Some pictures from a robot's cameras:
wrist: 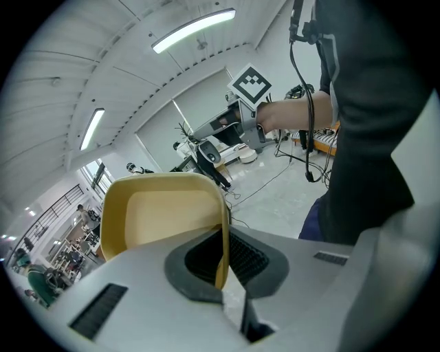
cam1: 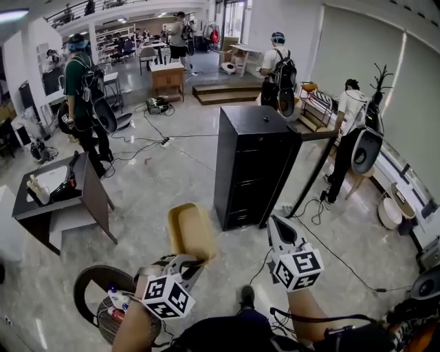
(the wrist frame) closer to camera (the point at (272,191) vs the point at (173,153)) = the point at (272,191)
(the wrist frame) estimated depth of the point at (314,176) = 1.22 meters
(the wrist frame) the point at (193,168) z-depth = 1.16 meters
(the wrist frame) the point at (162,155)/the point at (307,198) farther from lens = the point at (162,155)
